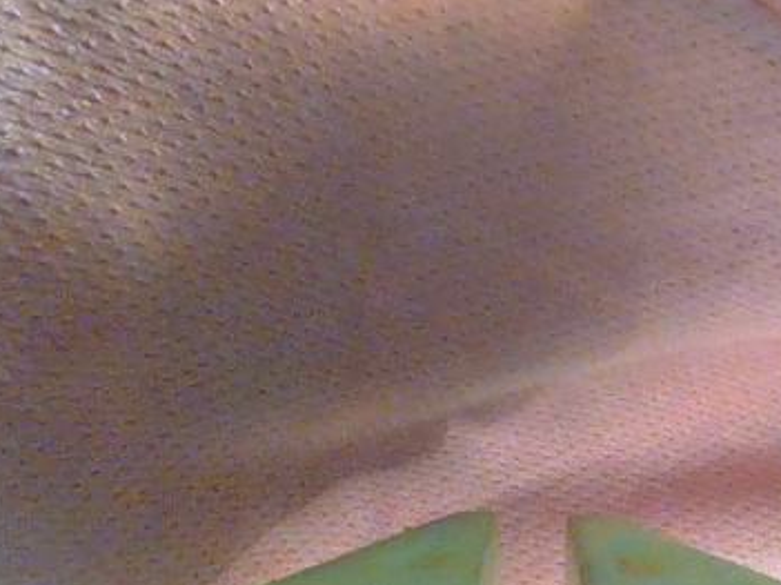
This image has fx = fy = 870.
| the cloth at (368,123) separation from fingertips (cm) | 4.9 |
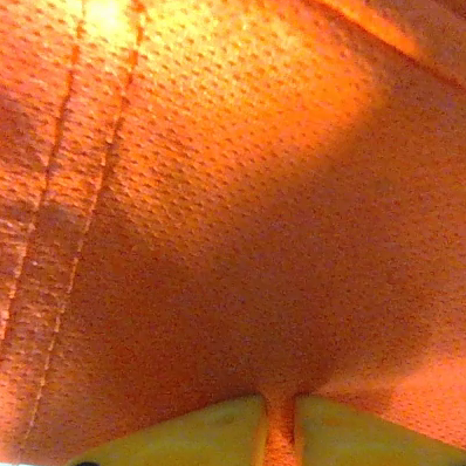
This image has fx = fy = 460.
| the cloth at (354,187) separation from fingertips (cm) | 5.1 |
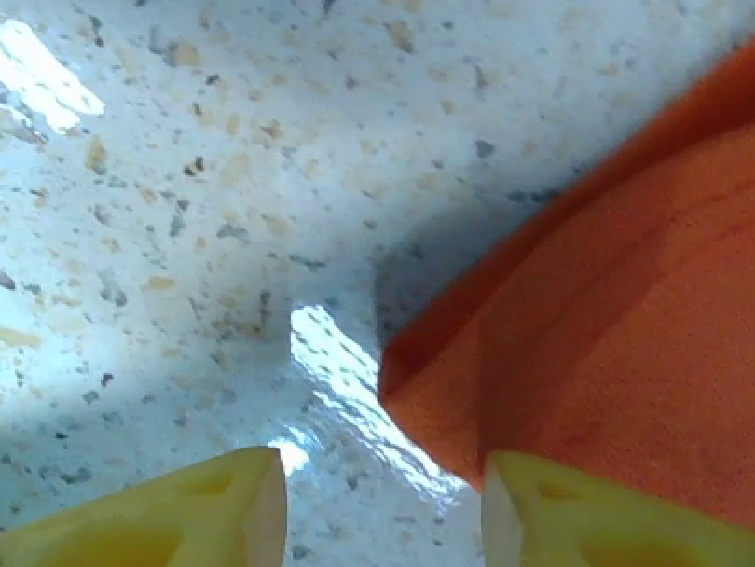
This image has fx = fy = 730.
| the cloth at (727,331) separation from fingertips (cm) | 5.8 |
